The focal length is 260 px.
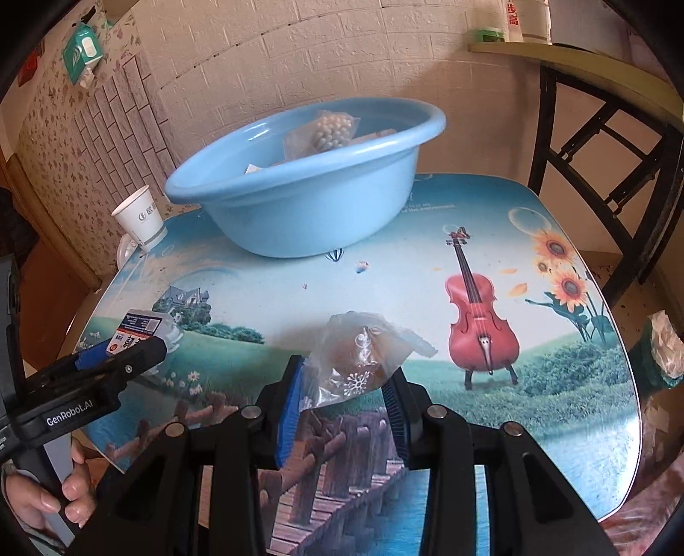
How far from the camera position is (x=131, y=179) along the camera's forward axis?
756mm

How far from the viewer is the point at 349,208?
0.17 m

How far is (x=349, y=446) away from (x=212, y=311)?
0.15 metres

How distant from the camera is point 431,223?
8.69 inches

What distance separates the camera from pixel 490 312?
0.497ft

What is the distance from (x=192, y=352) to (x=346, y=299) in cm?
12.5

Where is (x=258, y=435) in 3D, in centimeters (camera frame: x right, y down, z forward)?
(-2.6, 4.4, 6.9)

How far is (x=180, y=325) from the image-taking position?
19.6cm

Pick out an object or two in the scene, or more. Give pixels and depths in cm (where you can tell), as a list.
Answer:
- light blue basin (299, 201): 15.0 cm
- box (137, 329): 16.7 cm
- crumpled clear plastic bag (364, 347)

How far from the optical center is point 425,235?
0.694 feet

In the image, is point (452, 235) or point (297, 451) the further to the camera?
point (452, 235)

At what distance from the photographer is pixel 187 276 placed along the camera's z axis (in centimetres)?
24.0

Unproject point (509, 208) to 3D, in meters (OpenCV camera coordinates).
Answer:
(0.172, -0.089, 0.220)

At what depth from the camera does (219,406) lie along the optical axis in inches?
5.58

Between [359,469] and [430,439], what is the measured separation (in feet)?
0.20

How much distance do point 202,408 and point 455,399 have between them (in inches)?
6.09

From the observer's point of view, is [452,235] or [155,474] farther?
[452,235]

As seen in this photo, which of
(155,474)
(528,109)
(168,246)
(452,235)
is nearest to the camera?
(155,474)
